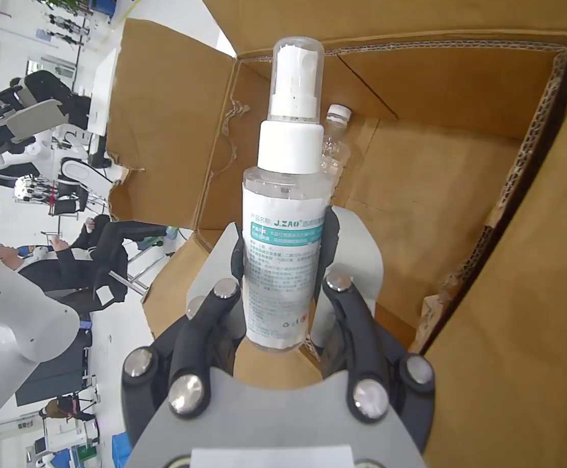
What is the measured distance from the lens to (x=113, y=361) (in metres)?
3.57

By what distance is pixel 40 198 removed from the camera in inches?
171.86

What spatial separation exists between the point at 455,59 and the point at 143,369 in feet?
0.73

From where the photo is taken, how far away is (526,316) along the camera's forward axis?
9.6 cm

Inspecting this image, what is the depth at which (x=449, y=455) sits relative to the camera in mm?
111

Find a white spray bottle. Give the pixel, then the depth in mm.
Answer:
(286, 215), 101 mm

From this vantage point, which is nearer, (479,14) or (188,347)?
(188,347)

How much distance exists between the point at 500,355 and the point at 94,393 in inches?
255.79

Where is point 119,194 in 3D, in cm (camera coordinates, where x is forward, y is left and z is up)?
(29.2, 20.0, 4.8)

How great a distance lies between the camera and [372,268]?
0.09m

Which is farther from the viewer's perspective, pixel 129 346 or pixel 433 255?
pixel 129 346

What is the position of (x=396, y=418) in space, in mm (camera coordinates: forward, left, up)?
(55, -26, -43)

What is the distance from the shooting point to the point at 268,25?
0.670 ft

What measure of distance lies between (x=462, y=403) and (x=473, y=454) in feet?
0.07

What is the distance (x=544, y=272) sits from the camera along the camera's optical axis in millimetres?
92

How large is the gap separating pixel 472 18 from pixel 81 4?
672.4 cm

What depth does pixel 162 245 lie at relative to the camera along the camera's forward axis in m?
2.31

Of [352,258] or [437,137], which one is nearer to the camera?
[352,258]
